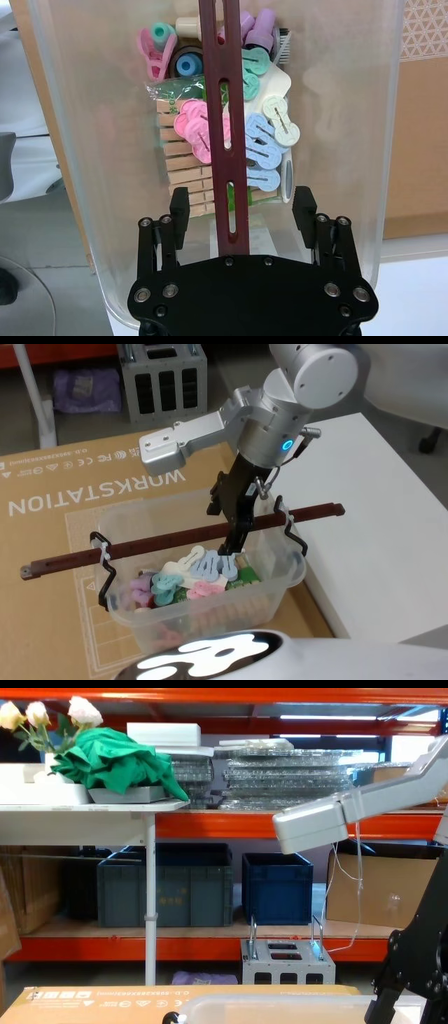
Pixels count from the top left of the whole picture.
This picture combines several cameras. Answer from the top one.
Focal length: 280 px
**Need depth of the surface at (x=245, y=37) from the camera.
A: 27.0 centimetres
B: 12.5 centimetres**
A

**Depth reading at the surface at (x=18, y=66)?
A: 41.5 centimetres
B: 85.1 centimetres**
A

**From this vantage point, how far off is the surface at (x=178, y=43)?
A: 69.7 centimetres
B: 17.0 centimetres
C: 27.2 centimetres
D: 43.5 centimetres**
C

